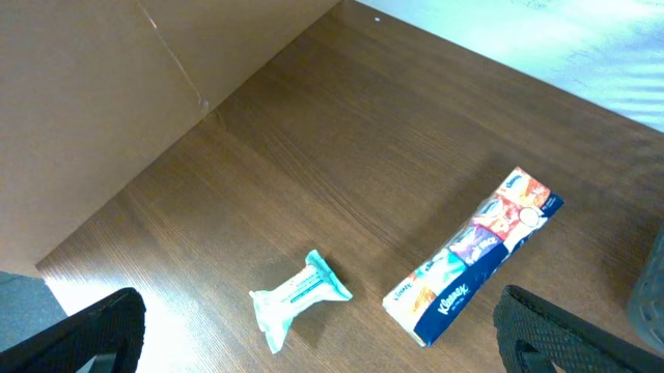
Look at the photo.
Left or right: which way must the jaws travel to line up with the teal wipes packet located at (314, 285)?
left
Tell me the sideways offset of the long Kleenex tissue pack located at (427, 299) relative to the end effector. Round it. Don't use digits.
eleven centimetres right
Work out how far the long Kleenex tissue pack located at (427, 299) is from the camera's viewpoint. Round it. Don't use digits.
forty centimetres
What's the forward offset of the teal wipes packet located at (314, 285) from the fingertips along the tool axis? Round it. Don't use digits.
twenty-seven centimetres
